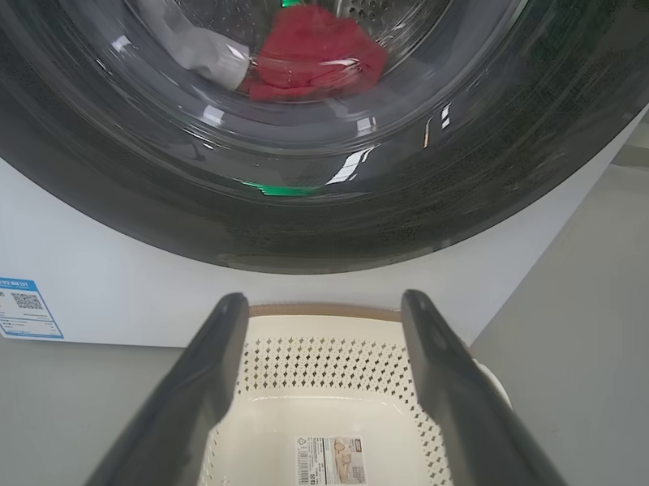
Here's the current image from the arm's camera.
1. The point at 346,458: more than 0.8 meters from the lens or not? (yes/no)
no
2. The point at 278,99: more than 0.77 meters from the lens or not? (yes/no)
no
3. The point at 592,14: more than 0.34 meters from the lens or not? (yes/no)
no
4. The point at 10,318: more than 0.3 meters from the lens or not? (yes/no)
yes
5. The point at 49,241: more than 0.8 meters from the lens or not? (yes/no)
no
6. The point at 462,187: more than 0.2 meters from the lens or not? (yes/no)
yes
